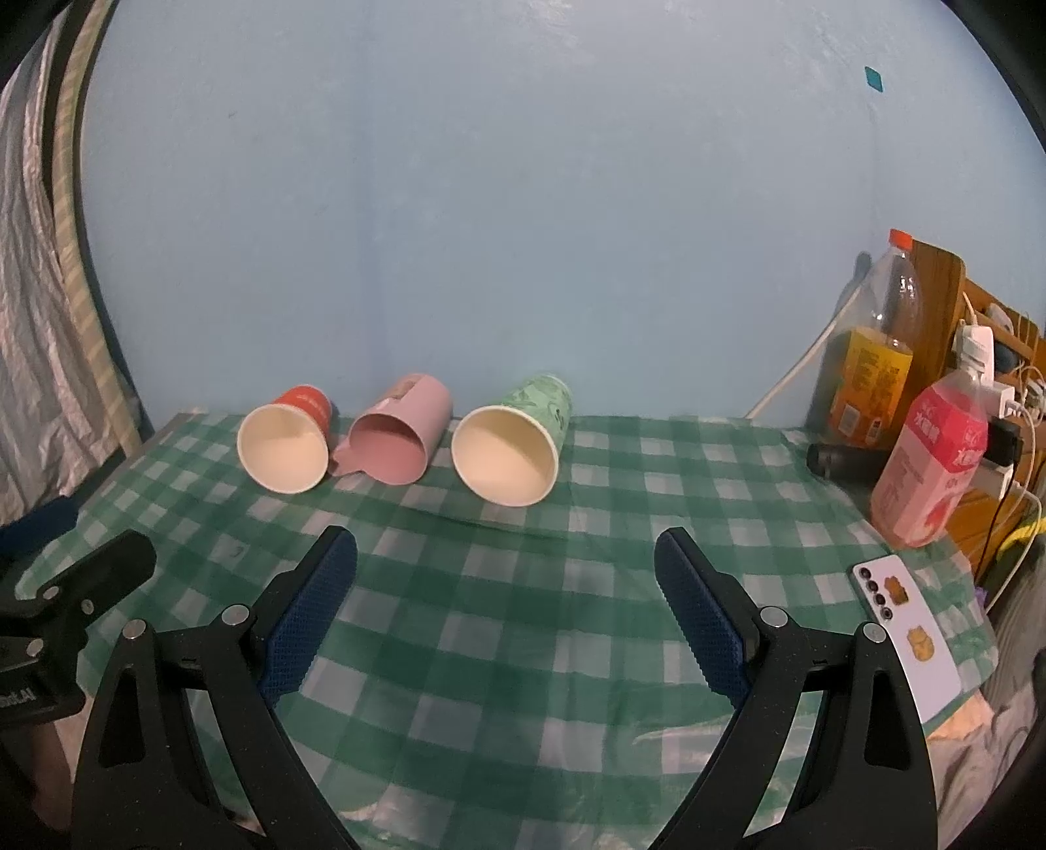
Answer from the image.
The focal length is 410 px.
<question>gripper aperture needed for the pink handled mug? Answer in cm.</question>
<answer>7.1 cm</answer>
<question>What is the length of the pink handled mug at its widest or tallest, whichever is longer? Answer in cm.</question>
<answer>11.0 cm</answer>
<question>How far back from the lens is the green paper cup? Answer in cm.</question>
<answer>36.9 cm</answer>
